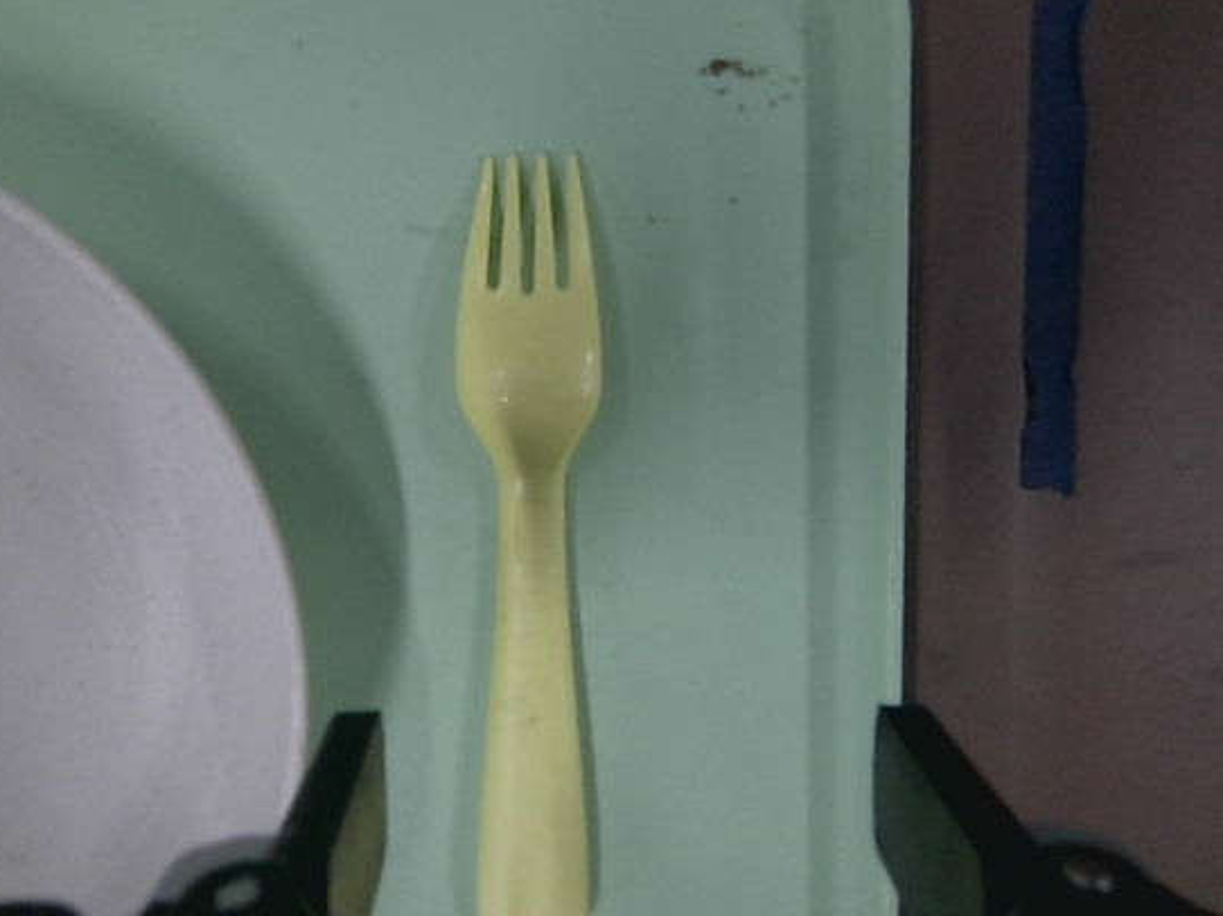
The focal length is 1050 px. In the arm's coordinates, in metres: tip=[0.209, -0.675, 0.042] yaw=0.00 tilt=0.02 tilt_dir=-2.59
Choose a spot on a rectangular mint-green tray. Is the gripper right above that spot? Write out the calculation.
Rectangular mint-green tray: pixel (244, 64)
Going straight down, the gripper lands at: (616, 653)
Error right in the image ~ -0.062 m
Error up in the image ~ 0.111 m
Image right, in the arm's axes = (cos(yaw), sin(yaw)) = (cos(0.00), sin(0.00)) = (1.000, 0.000)
Image up, in the arm's axes = (-sin(yaw), cos(yaw)) = (0.000, 1.000)
Move = error right * image right + error up * image up = -0.062 * (1.000, 0.000) + 0.111 * (0.000, 1.000) = (-0.062, 0.111) m
Target = tip + move = (0.209, -0.675) + (-0.062, 0.111) = (0.147, -0.564) m
Distance to move = sqrt((-0.062)**2 + 0.111**2) = 0.127 m
Lined up (within 0.02 m)? 0.127 >= 0.02, so no
